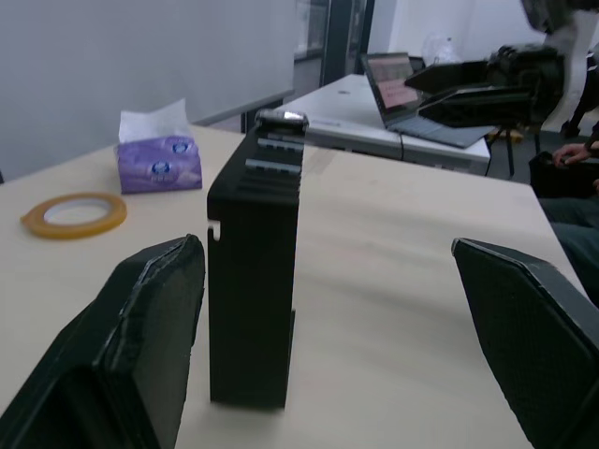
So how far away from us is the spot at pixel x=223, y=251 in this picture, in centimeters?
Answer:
Maybe 19.9 cm.
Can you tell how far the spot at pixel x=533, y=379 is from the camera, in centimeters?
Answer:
Looks like 6.9 cm.
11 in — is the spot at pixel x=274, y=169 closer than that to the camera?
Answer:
Yep.
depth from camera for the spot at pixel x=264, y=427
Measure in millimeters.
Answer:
About 254 mm.
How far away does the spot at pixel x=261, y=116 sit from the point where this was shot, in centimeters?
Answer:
About 25.5 cm from the camera.
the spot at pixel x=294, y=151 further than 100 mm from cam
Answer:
Yep.
